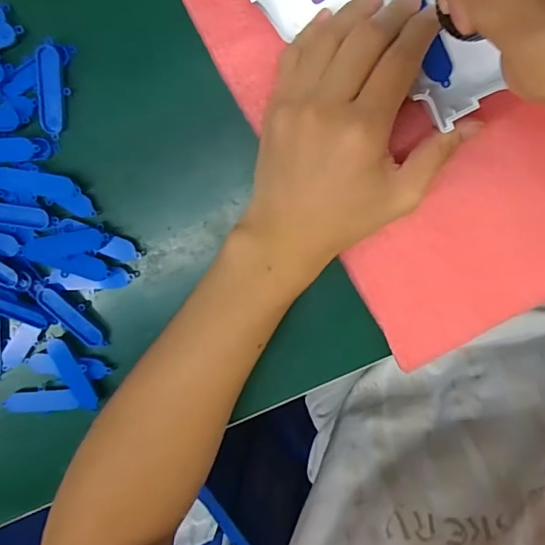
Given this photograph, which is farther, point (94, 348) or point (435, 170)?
point (94, 348)

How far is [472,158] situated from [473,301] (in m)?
0.09

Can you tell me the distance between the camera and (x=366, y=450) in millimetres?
346

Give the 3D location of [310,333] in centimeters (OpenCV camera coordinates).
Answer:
(2.8, 4.2, 33.2)

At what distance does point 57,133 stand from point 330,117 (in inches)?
7.28

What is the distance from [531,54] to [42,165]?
27.8 centimetres

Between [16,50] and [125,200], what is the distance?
0.11 m

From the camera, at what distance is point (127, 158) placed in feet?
0.97

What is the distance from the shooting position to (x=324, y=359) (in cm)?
33.5

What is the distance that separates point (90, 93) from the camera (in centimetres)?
28.4

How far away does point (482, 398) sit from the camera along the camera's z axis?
14.29 inches

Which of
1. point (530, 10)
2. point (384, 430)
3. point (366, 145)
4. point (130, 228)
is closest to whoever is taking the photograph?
point (530, 10)

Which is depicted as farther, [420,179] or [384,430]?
[384,430]

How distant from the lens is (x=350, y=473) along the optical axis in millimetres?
326

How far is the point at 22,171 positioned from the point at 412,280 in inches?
9.93

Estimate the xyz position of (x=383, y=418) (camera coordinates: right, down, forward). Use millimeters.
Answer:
(89, 114, 371)

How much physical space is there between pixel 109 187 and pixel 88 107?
5.2cm

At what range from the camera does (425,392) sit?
15.28 inches

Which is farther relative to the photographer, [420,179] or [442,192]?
[442,192]

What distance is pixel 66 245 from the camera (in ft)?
1.00

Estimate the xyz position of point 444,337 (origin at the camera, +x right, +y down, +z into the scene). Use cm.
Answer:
(10.6, 3.9, 28.1)

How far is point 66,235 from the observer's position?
0.30 m

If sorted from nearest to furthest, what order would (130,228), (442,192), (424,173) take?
(424,173) < (442,192) < (130,228)
